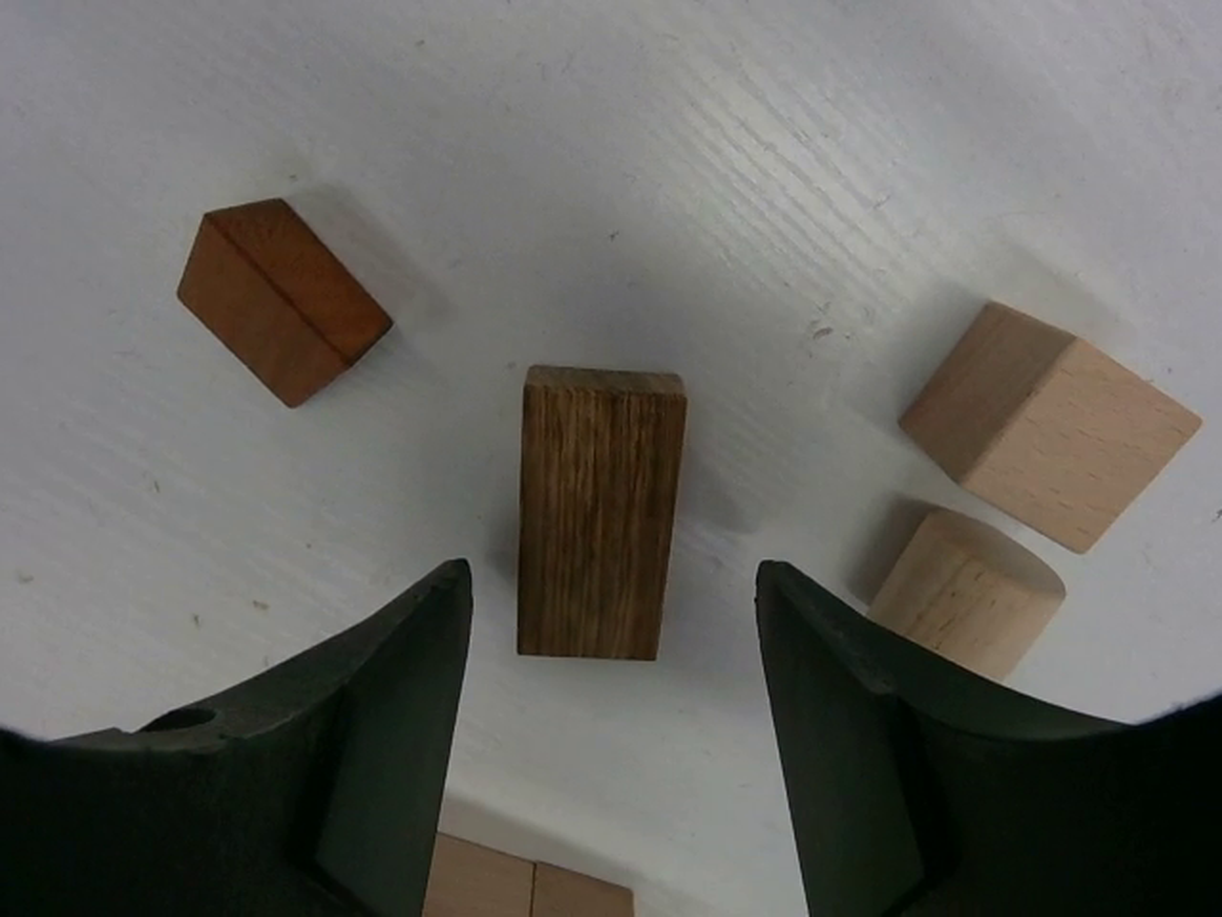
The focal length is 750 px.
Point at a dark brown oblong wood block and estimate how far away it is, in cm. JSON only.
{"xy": [264, 285], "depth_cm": 11.6}
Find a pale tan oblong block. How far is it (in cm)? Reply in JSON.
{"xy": [965, 593], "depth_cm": 14.0}
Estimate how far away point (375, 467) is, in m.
0.153
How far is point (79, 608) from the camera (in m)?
0.166
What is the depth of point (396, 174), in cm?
12.8
